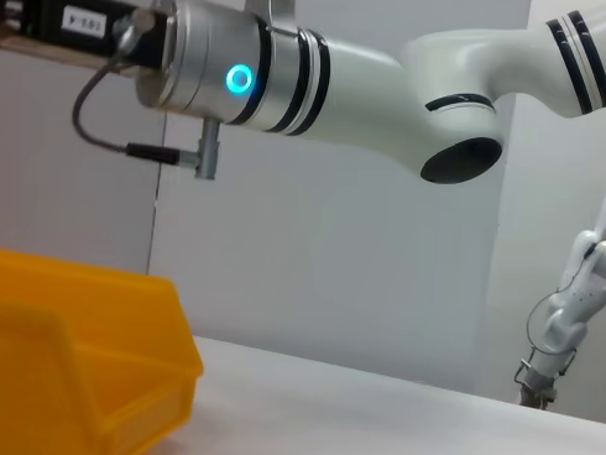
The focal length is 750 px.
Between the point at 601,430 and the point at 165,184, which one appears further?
the point at 165,184

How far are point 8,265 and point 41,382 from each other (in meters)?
0.172

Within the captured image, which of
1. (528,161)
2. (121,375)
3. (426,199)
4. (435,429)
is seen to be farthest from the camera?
(528,161)

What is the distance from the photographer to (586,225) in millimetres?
2279

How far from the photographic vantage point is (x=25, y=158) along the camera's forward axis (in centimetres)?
67.0

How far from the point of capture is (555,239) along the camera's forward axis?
7.547 ft

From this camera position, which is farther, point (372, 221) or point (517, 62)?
point (372, 221)

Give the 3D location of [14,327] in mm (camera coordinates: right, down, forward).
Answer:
(-165, 57, 442)

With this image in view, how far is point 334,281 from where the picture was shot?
85.9 cm

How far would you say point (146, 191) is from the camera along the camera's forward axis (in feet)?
2.904

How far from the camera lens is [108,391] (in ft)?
1.850

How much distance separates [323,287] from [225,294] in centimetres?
11.8

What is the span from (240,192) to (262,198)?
28 mm

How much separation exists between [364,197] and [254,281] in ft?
0.534

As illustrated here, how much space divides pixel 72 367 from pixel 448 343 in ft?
1.628

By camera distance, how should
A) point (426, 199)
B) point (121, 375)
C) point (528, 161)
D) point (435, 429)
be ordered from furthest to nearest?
point (528, 161)
point (426, 199)
point (435, 429)
point (121, 375)

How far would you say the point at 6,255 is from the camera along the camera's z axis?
588mm

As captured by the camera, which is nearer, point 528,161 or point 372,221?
point 372,221

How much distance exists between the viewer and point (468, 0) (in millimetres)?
812

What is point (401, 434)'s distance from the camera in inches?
25.51

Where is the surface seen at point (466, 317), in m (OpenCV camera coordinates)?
(0.180, 0.099, 0.827)

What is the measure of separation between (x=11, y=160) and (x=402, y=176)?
0.402 metres

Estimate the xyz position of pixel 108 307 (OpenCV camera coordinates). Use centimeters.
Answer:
(-14.4, 5.9, 56.6)
